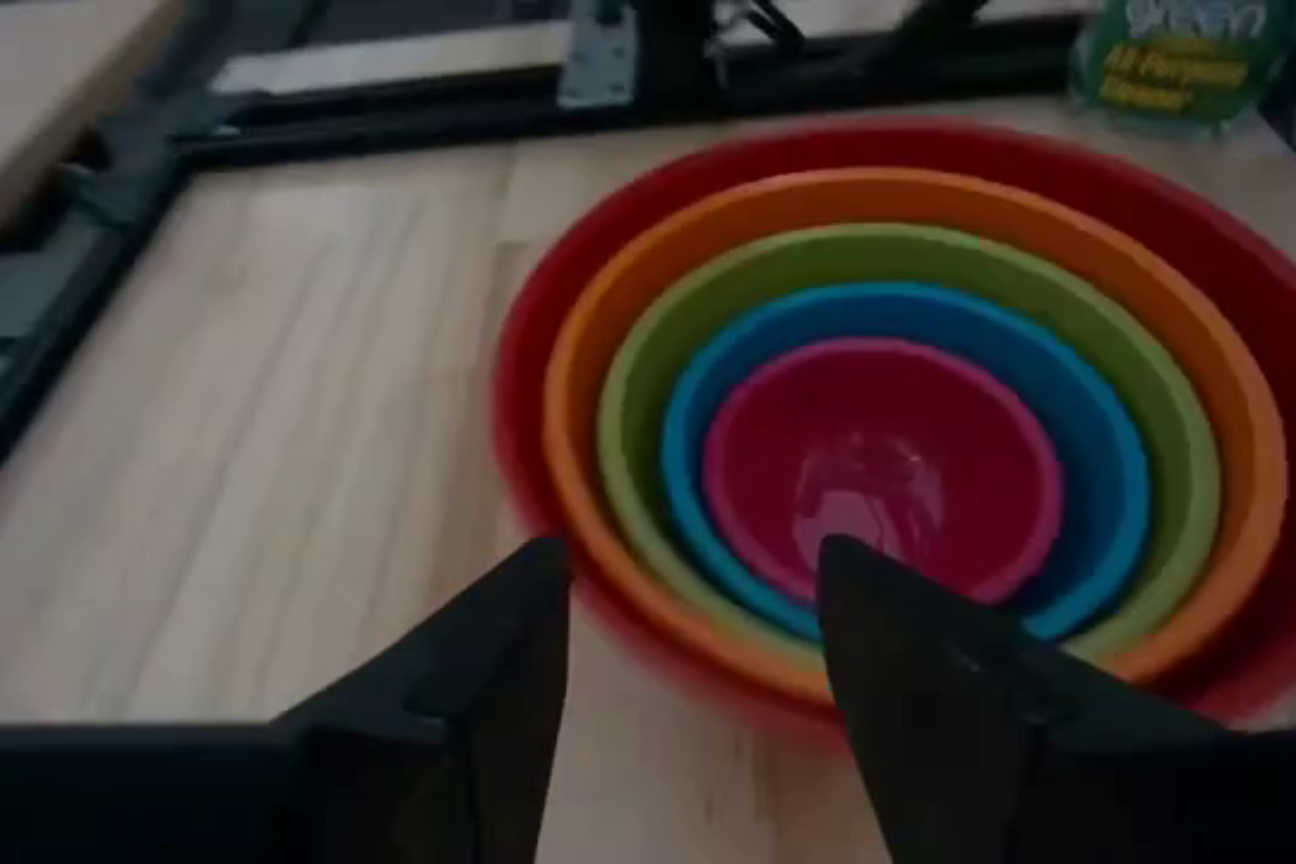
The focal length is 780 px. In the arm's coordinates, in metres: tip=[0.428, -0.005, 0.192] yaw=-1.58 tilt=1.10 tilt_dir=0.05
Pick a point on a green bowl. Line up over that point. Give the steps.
Green bowl: at (790, 262)
Going straight down, the gripper lands: below the picture
Gap right in the picture ≈ 0.038 m
Gap up in the picture ≈ 0.197 m
Picture right, in the arm's axes = (cos(yaw), sin(yaw)) = (cos(-1.58), sin(-1.58)) = (-0.009, -1.000)
Picture up, in the arm's axes = (-sin(yaw), cos(yaw)) = (1.000, -0.009)
Move = gap right * picture right + gap up * picture up = 0.038 * (-0.009, -1.000) + 0.197 * (1.000, -0.009) = (0.197, -0.040) m
New position = tip + move = (0.428, -0.005) + (0.197, -0.040) = (0.625, -0.045) m
Distance to move = sqrt(0.197^2 + (-0.040)^2) = 0.201 m
Already lined up (within 0.02 m)? 0.201 >= 0.02, so no
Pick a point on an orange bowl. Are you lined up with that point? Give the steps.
Orange bowl: at (790, 202)
Going straight down, the gripper lands: below the picture
Gap right in the picture ≈ 0.041 m
Gap up in the picture ≈ 0.219 m
Picture right, in the arm's axes = (cos(yaw), sin(yaw)) = (cos(-1.58), sin(-1.58)) = (-0.009, -1.000)
Picture up, in the arm's axes = (-sin(yaw), cos(yaw)) = (1.000, -0.009)
Move = gap right * picture right + gap up * picture up = 0.041 * (-0.009, -1.000) + 0.219 * (1.000, -0.009) = (0.219, -0.043) m
New position = tip + move = (0.428, -0.005) + (0.219, -0.043) = (0.647, -0.048) m
Distance to move = sqrt(0.219^2 + (-0.043)^2) = 0.223 m
Lined up (within 0.02 m)? 0.223 >= 0.02, so no
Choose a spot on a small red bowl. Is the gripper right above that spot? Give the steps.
Small red bowl: at (903, 447)
Going straight down, the gripper lands: below the picture
Gap right in the picture ≈ 0.073 m
Gap up in the picture ≈ 0.134 m
Picture right, in the arm's axes = (cos(yaw), sin(yaw)) = (cos(-1.58), sin(-1.58)) = (-0.009, -1.000)
Picture up, in the arm's axes = (-sin(yaw), cos(yaw)) = (1.000, -0.009)
Move = gap right * picture right + gap up * picture up = 0.073 * (-0.009, -1.000) + 0.134 * (1.000, -0.009) = (0.133, -0.074) m
New position = tip + move = (0.428, -0.005) + (0.133, -0.074) = (0.561, -0.079) m
Distance to move = sqrt(0.133^2 + (-0.074)^2) = 0.152 m
Lined up (within 0.02 m)? 0.152 >= 0.02, so no
